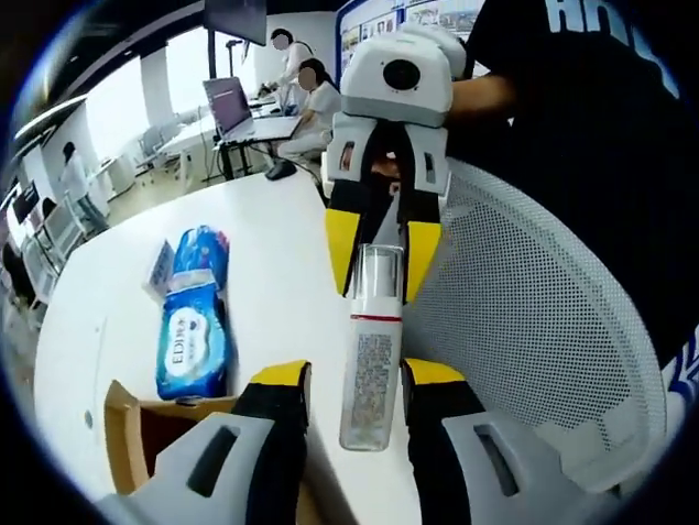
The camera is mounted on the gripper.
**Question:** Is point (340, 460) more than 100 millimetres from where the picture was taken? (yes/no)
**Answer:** yes

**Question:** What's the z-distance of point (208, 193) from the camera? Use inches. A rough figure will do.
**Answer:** The depth is 24 inches.

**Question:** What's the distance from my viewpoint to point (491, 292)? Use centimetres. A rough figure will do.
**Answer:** Its depth is about 21 centimetres.

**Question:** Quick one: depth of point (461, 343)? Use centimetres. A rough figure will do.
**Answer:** It's about 23 centimetres away.

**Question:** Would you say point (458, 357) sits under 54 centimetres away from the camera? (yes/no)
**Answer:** yes

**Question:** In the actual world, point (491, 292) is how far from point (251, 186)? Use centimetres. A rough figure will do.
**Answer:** About 64 centimetres, straight-line.

